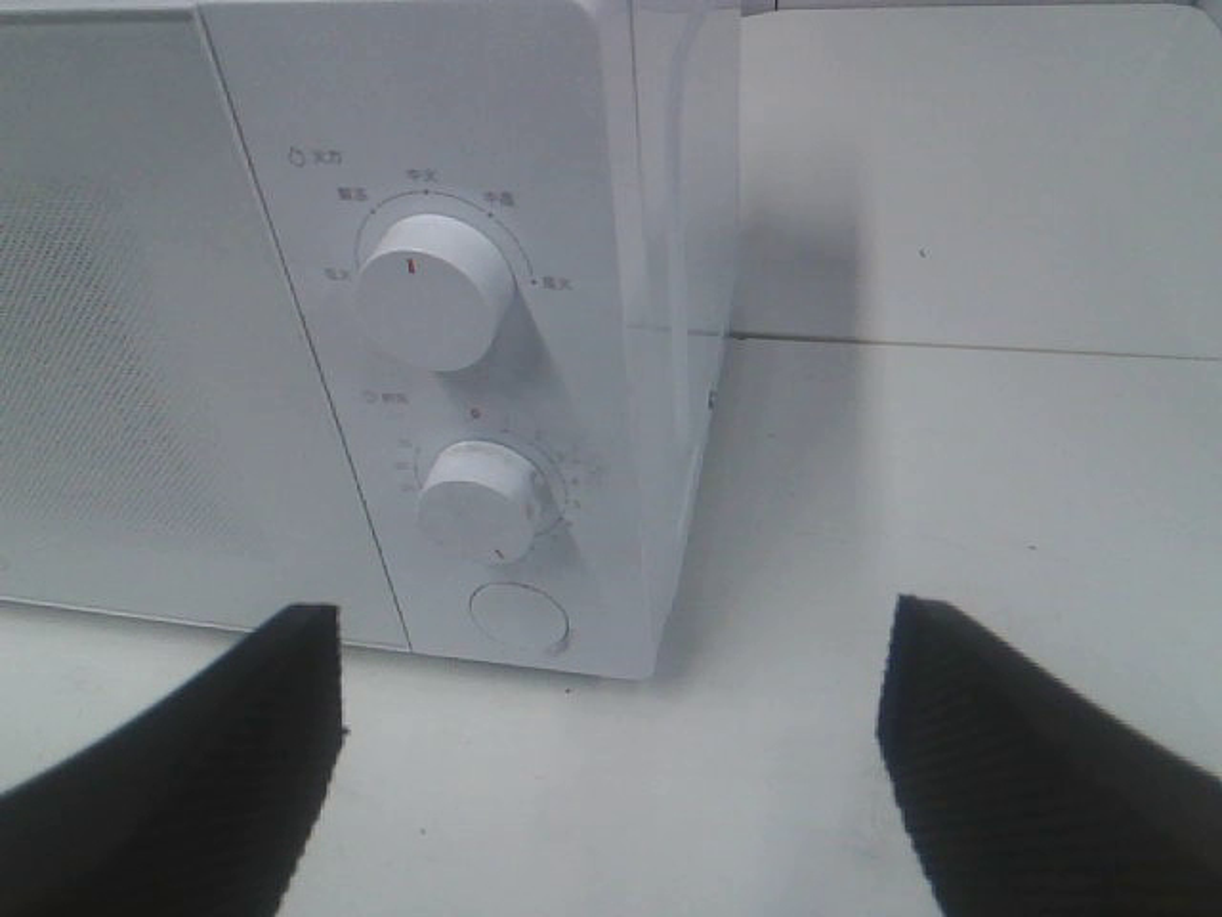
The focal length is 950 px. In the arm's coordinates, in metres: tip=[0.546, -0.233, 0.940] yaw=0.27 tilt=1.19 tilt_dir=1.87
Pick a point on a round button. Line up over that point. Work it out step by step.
Round button: pixel (518, 619)
Where the gripper would land: below the image
Error right in the image: about -0.040 m
Error up in the image: about 0.132 m
Image right, in the arm's axes = (cos(yaw), sin(yaw)) = (cos(0.27), sin(0.27)) = (0.964, 0.267)
Image up, in the arm's axes = (-sin(yaw), cos(yaw)) = (-0.267, 0.964)
Move = error right * image right + error up * image up = -0.040 * (0.964, 0.267) + 0.132 * (-0.267, 0.964) = (-0.074, 0.117) m
Goal = tip + move = (0.546, -0.233) + (-0.074, 0.117) = (0.472, -0.116) m
Length of the move = sqrt((-0.074)^2 + 0.117^2) = 0.138 m
Lined up to begin with (within 0.02 m)? 0.138 >= 0.02, so no
